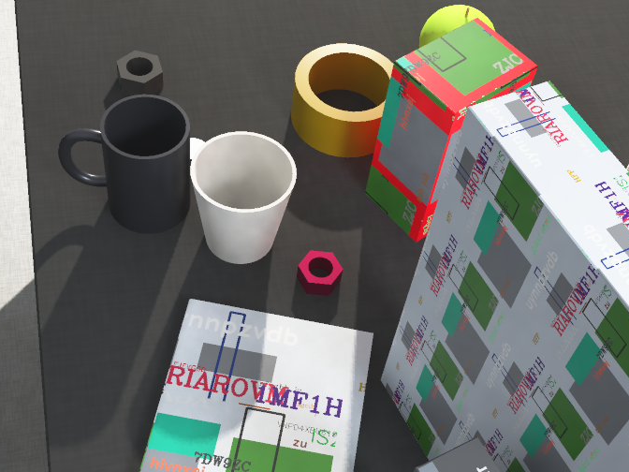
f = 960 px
**Question:** Not the pixel distance, the real one: how far is the nut @ (139, 66) from the cup @ (241, 184)? Use millimeters.
**Answer:** The nut @ (139, 66) and the cup @ (241, 184) are 188 mm apart.

**Question:** Not the pixel distance, the real one: how far is the spot at pixel (94, 441) from the spot at pixel (241, 157)? Use millimeters.
**Answer:** The spot at pixel (94, 441) and the spot at pixel (241, 157) are 252 mm apart.

**Question:** Not the pixel distance, the real one: how far is the spot at pixel (551, 312) from the spot at pixel (130, 201)? Use millimeters.
**Answer:** The spot at pixel (551, 312) and the spot at pixel (130, 201) are 398 mm apart.

**Question:** Not the pixel distance, the real one: how far is the spot at pixel (415, 228) from the spot at pixel (303, 463)? Use millimeters.
**Answer:** The spot at pixel (415, 228) and the spot at pixel (303, 463) are 235 mm apart.

**Question:** In this image, is the cup @ (241, 184) over 1800 mm away from the camera? (Y/N)
**Answer:** N

**Question:** depth of the spot at pixel (415, 228)
Use millimeters.
**Answer:** By my estimate, the spot at pixel (415, 228) is 825 mm from the camera.

**Question:** the nut @ (139, 66) or the spot at pixel (551, 312) nearer to camera
**Answer:** The nearer to the camera, of the nut @ (139, 66) and the spot at pixel (551, 312), is the spot at pixel (551, 312).

